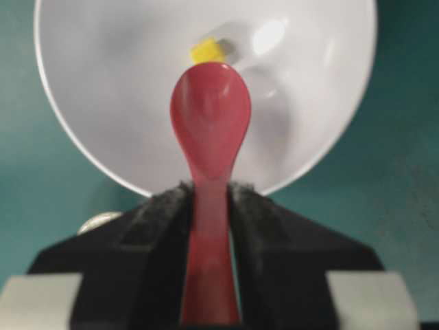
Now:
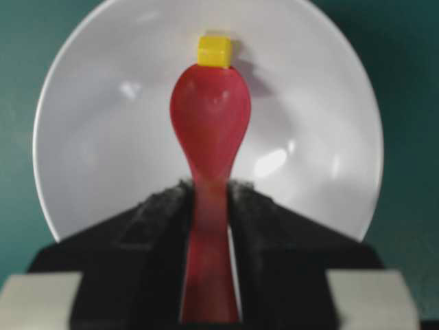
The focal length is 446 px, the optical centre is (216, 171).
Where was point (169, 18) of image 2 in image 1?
out of view
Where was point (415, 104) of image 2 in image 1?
out of view
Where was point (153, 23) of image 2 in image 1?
out of view
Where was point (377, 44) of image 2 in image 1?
out of view
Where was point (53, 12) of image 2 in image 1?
out of view
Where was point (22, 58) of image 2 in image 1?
out of view
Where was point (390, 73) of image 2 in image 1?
out of view
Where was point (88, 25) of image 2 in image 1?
out of view
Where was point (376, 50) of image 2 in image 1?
out of view
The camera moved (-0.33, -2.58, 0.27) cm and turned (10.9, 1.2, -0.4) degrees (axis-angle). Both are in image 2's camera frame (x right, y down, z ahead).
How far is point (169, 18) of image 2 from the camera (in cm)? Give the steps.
Match in image 1: out of view, so can't triangulate
Depth by eye ≈ 18.7 cm
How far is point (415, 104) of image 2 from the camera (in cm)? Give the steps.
Match in image 1: out of view, so can't triangulate
Depth by eye ≈ 22.7 cm
